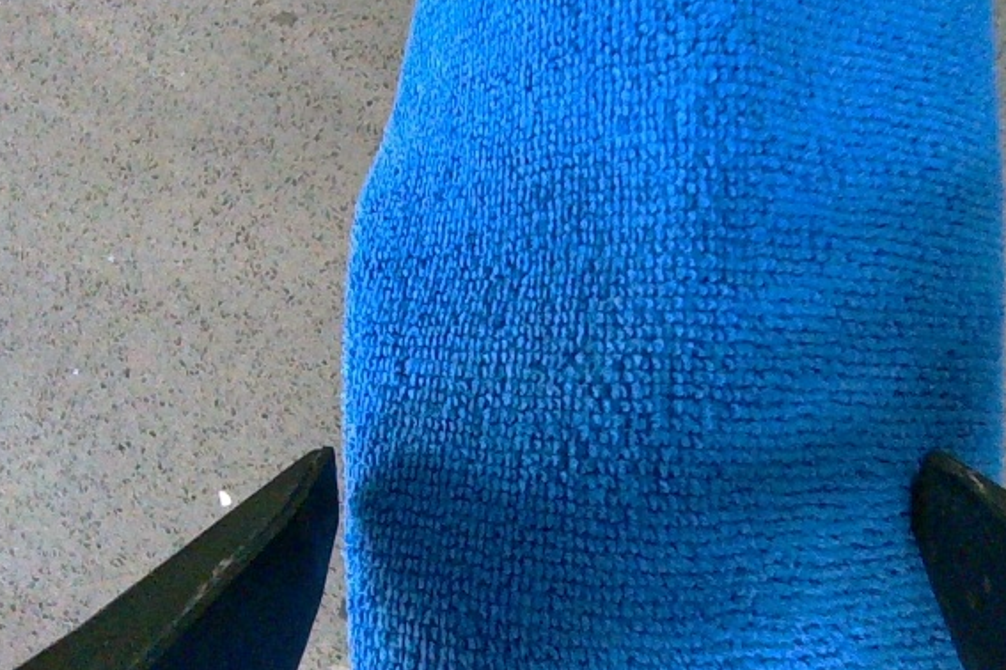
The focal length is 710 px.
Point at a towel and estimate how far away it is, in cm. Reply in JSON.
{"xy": [678, 302], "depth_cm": 8.9}
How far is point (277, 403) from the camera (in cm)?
28.1
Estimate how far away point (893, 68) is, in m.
0.105
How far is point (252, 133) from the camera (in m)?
0.300
